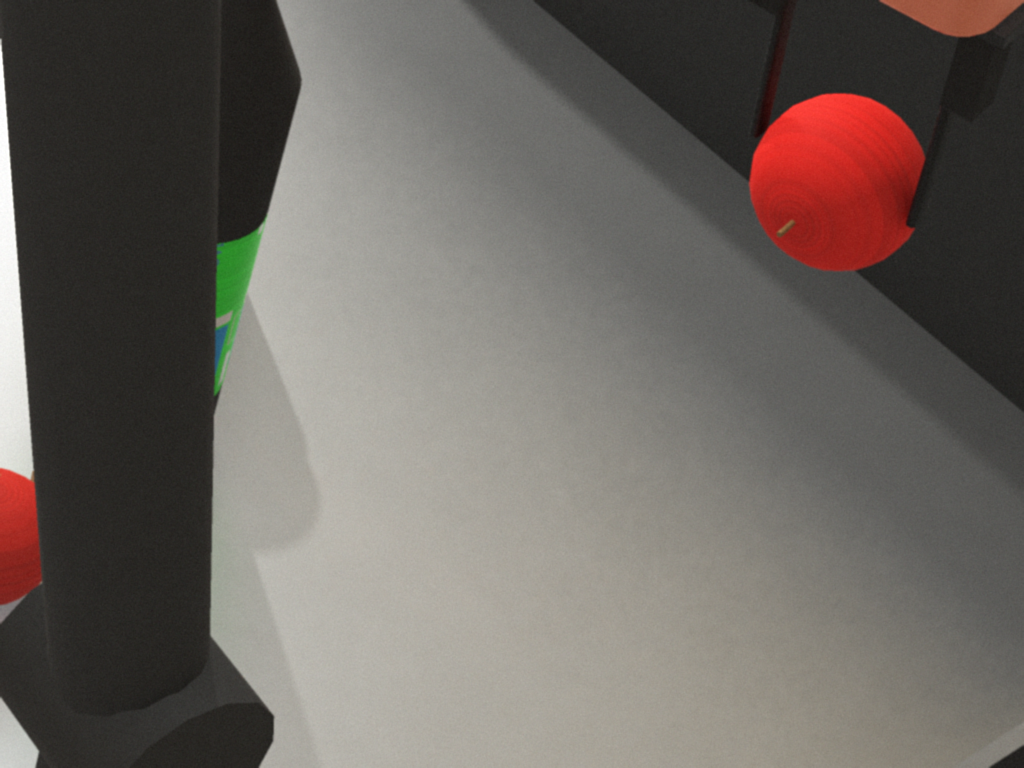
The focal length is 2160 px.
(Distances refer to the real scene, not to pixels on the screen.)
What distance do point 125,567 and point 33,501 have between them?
343mm

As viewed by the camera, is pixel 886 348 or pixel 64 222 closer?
pixel 64 222

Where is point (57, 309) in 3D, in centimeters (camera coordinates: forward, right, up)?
(62.5, -13.2, 2.2)

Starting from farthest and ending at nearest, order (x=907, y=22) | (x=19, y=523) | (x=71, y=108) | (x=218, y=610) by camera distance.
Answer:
1. (x=907, y=22)
2. (x=218, y=610)
3. (x=19, y=523)
4. (x=71, y=108)

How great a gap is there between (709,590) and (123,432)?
2.002 ft

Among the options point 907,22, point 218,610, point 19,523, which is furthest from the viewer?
point 907,22

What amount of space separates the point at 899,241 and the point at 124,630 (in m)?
0.362

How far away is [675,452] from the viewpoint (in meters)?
1.302

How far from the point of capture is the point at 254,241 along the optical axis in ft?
3.590

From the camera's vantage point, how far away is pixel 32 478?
1.105 m

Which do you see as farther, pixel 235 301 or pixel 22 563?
pixel 235 301

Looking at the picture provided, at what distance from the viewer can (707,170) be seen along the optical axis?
1.558 metres

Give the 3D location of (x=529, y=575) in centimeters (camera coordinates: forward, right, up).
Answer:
(118.4, 1.0, -10.5)

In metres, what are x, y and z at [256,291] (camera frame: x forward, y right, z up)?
(1.304, -0.154, 0.056)

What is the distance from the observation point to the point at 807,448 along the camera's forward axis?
1342 millimetres

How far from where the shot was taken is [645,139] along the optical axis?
1.566 metres

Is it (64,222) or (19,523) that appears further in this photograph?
(19,523)

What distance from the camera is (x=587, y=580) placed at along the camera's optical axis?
119.4cm

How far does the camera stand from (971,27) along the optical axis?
0.785 metres

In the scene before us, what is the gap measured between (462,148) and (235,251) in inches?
16.92

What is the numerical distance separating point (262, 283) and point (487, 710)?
0.341 m

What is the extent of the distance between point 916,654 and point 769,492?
137mm

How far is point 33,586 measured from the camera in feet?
3.424
